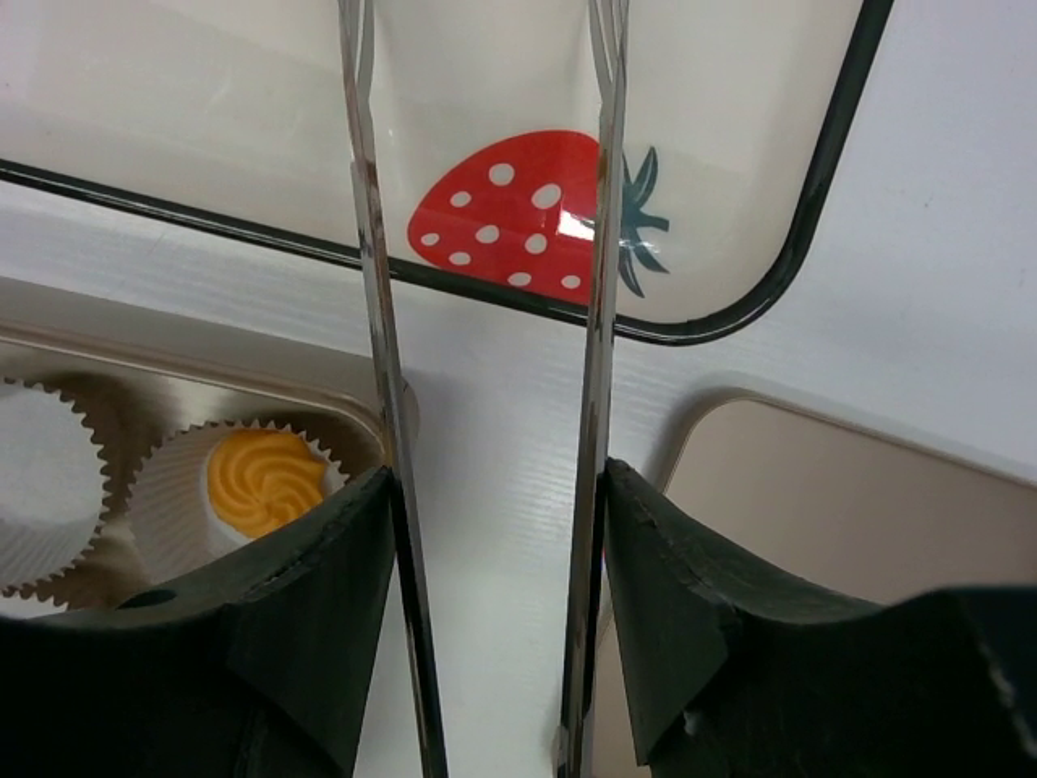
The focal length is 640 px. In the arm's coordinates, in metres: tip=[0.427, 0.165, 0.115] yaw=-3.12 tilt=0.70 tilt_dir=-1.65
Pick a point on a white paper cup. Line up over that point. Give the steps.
White paper cup: pixel (179, 534)
Going straight down, the gripper lands at: (488, 407)
Offset right in the picture ≈ -0.108 m
Offset up in the picture ≈ -0.040 m
Picture right, in the arm's axes = (cos(yaw), sin(yaw)) = (cos(-3.12), sin(-3.12)) = (-1.000, -0.022)
Picture up, in the arm's axes = (-sin(yaw), cos(yaw)) = (0.022, -1.000)
Move = offset right × picture right + offset up × picture up = -0.108 × (-1.000, -0.022) + (-0.040) × (0.022, -1.000) = (0.107, 0.042) m
New position = tip + move = (0.427, 0.165) + (0.107, 0.042) = (0.534, 0.207) m
Distance to move = √(0.107² + 0.042²) = 0.115 m
Lined up to begin with (within 0.02 m)? 0.115 ≥ 0.02, so no
